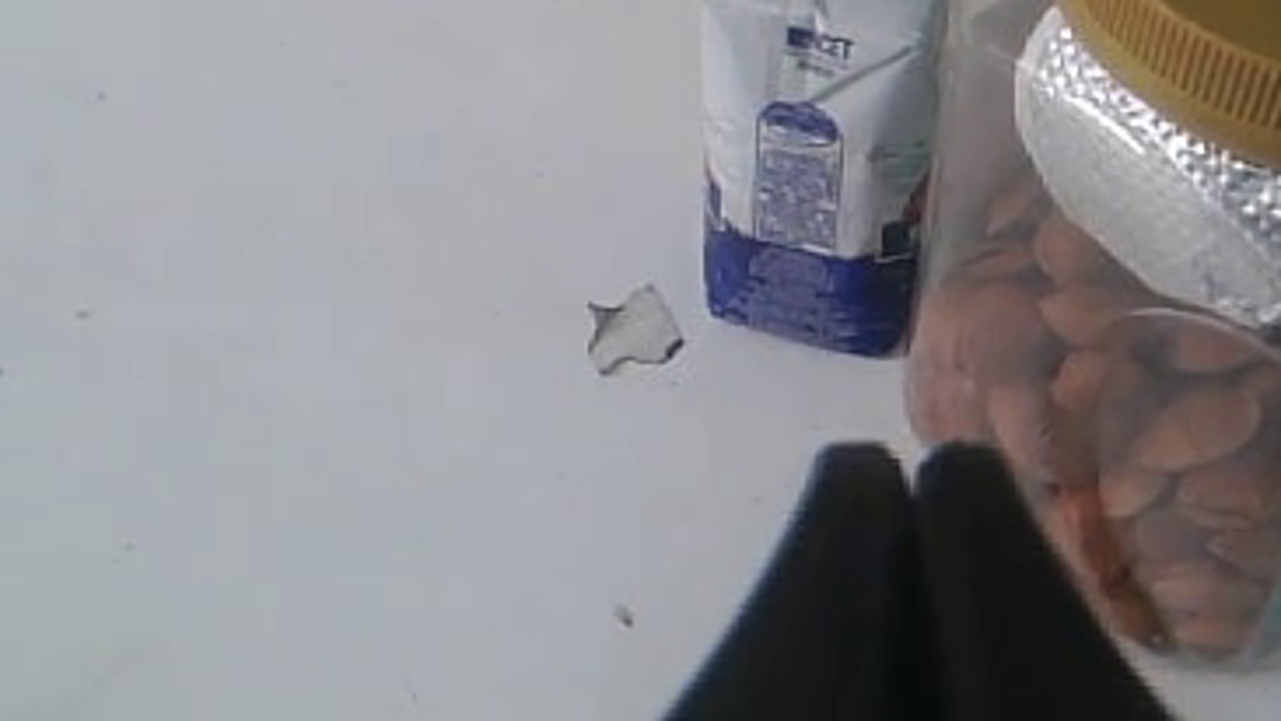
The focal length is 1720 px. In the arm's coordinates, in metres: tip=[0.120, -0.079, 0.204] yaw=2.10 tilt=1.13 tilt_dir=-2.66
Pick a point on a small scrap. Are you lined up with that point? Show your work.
Small scrap: at (631, 334)
Spot straight below the gripper: below the picture
Gap right in the picture ≈ -0.040 m
Gap up in the picture ≈ 0.171 m
Picture right, in the arm's axes = (cos(yaw), sin(yaw)) = (cos(2.10), sin(2.10)) = (-0.505, 0.863)
Picture up, in the arm's axes = (-sin(yaw), cos(yaw)) = (-0.863, -0.505)
Move = gap right × picture right + gap up × picture up = -0.040 × (-0.505, 0.863) + 0.171 × (-0.863, -0.505) = (-0.127, -0.121) m
New position = tip + move = (0.120, -0.079) + (-0.127, -0.121) = (-0.007, -0.200) m
Distance to move = √((-0.127)² + (-0.121)²) = 0.175 m
Lined up (within 0.02 m)? 0.175 ≥ 0.02, so no
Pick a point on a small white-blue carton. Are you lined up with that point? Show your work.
Small white-blue carton: at (827, 99)
Spot straight below the gripper: below the picture
Gap right in the picture ≈ -0.002 m
Gap up in the picture ≈ 0.169 m
Picture right, in the arm's axes = (cos(yaw), sin(yaw)) = (cos(2.10), sin(2.10)) = (-0.505, 0.863)
Picture up, in the arm's axes = (-sin(yaw), cos(yaw)) = (-0.863, -0.505)
Move = gap right × picture right + gap up × picture up = -0.002 × (-0.505, 0.863) + 0.169 × (-0.863, -0.505) = (-0.145, -0.087) m
New position = tip + move = (0.120, -0.079) + (-0.145, -0.087) = (-0.025, -0.166) m
Distance to move = √((-0.145)² + (-0.087)²) = 0.169 m
Lined up (within 0.02 m)? 0.169 ≥ 0.02, so no
